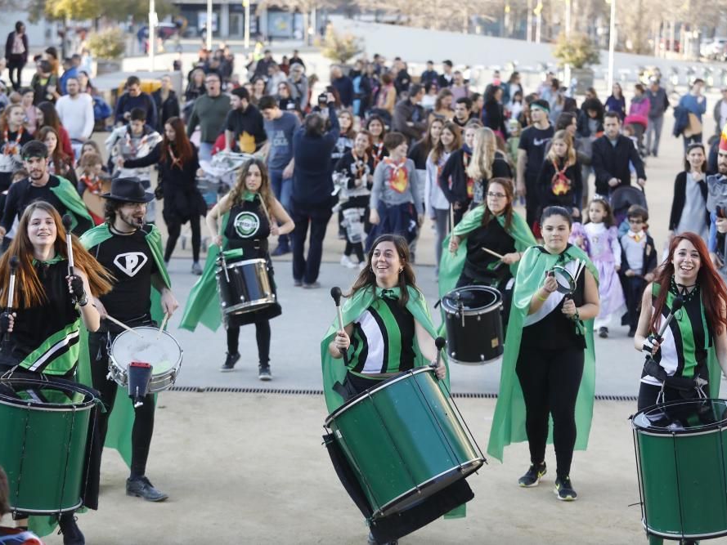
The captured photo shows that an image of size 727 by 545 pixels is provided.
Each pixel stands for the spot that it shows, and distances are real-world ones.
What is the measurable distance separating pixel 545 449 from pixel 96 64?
106 ft

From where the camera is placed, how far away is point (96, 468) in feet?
19.9

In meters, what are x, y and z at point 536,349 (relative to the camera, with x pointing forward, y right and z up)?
(7.08, 0.91, -0.40)

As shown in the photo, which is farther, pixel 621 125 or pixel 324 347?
pixel 621 125

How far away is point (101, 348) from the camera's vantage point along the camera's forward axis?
22.7 ft

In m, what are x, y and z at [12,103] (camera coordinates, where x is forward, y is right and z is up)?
(15.54, -4.02, 1.94)

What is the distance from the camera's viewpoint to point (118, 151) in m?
13.6

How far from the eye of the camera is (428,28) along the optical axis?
73.5 meters

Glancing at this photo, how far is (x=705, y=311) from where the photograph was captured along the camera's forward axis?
633 cm

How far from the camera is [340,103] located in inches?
1038

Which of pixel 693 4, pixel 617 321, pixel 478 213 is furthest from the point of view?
pixel 693 4

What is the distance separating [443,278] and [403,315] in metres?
2.82

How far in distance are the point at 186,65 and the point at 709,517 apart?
47660 millimetres

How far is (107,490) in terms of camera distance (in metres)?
7.10

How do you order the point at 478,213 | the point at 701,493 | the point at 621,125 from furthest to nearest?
the point at 621,125 > the point at 478,213 > the point at 701,493

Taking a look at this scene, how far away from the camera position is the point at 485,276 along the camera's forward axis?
29.9 ft

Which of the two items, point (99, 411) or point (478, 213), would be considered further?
point (478, 213)

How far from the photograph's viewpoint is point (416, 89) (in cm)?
2355

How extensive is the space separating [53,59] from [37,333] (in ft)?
56.2

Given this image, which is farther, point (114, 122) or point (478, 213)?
point (114, 122)

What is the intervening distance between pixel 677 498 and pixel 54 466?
259cm

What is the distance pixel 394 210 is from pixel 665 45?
63.1 meters

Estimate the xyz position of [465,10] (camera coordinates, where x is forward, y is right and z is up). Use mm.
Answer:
(71827, 5430, 13944)
